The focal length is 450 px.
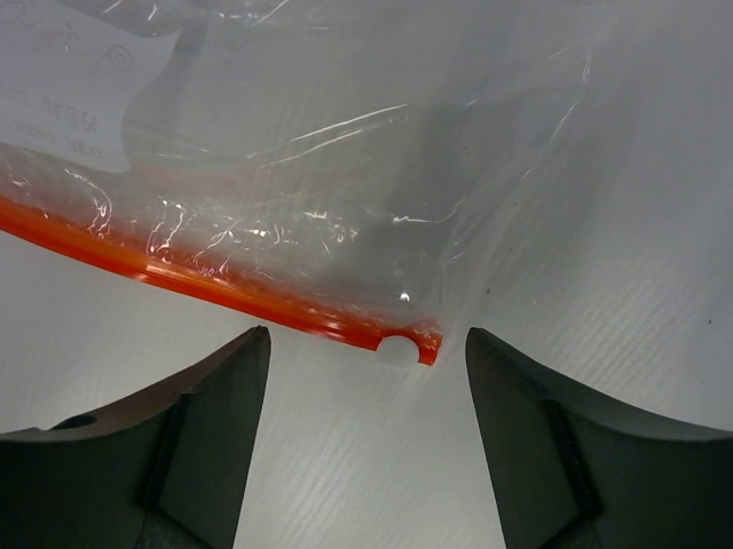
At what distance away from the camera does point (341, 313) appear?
17.1cm

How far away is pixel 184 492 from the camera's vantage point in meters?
0.082

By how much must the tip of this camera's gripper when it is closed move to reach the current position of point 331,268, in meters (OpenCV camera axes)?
(-0.013, -0.023, 0.016)

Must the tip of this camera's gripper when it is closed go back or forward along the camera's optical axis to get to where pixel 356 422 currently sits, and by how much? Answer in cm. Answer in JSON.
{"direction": "forward", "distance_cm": 3.8}

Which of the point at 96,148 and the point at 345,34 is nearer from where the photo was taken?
the point at 345,34

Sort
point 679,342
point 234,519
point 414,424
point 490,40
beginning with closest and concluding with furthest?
point 234,519 → point 490,40 → point 679,342 → point 414,424

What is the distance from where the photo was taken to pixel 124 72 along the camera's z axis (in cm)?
15.4

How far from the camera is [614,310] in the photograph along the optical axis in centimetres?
15.3

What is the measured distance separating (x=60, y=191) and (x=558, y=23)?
18.6 cm

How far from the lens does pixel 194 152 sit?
159 mm

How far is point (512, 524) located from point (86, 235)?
0.180 m

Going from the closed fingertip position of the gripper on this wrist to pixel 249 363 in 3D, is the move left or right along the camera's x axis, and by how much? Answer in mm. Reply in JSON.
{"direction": "left", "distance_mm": 32}

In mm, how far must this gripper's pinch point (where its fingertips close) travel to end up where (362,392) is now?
42

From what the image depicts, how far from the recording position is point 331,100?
0.145 metres

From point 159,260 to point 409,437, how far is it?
0.405ft

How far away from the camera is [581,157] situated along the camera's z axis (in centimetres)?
13.9

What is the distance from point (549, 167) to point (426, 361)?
81mm

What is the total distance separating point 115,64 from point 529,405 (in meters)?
0.169

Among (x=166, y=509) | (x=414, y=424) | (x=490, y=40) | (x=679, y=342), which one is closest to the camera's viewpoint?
(x=166, y=509)

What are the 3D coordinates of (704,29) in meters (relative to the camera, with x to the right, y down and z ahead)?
(0.092, -0.069, 0.123)

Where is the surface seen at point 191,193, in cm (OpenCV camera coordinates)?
(-6.6, -3.2, 16.5)

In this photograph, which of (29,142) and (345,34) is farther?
(29,142)

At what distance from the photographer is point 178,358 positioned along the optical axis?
0.629ft

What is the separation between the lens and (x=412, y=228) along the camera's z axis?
0.509 feet

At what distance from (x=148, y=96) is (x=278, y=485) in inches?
6.75

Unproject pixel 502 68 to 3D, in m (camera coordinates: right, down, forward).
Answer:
(0.040, -0.064, 0.134)
